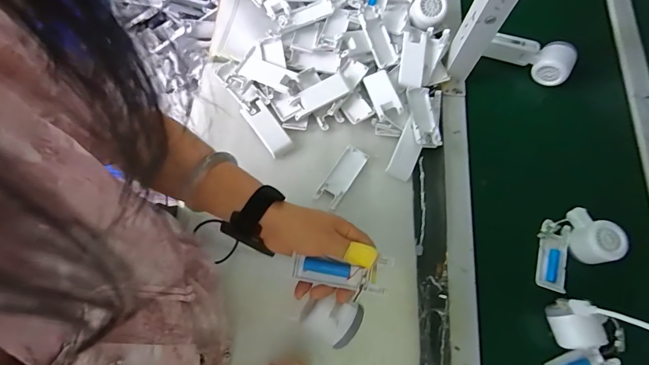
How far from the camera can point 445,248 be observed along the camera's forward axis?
563 millimetres

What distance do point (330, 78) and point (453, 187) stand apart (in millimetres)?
265

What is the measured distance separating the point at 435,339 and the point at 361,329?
0.104m

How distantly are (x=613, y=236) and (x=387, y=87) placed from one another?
39.1 centimetres

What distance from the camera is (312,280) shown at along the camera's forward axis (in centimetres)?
39.0

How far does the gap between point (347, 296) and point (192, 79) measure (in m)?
0.573

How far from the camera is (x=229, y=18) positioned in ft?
2.230

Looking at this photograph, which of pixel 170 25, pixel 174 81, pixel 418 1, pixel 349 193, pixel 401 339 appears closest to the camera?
pixel 401 339

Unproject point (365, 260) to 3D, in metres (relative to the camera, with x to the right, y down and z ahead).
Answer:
(0.041, 0.078, 0.369)

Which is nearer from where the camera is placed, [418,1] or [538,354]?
[538,354]

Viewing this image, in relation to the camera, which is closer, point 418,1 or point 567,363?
point 567,363

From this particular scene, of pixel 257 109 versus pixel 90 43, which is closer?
pixel 257 109

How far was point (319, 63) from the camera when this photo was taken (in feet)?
2.040

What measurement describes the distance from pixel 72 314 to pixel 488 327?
59.5 cm

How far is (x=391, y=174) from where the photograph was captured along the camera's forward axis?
22.67 inches

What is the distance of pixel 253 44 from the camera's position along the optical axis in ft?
2.082

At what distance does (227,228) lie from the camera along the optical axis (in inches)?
16.54

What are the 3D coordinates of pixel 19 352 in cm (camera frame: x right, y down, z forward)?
(-15.0, 8.3, 18.1)

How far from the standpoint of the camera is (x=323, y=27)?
0.633 m

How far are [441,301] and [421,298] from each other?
0.097 feet

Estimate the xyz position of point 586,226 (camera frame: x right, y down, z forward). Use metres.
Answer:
(0.386, 0.065, 0.543)

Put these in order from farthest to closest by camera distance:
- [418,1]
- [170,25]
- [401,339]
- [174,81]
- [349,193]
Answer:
[170,25], [174,81], [418,1], [349,193], [401,339]

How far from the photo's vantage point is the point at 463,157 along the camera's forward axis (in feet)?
2.034
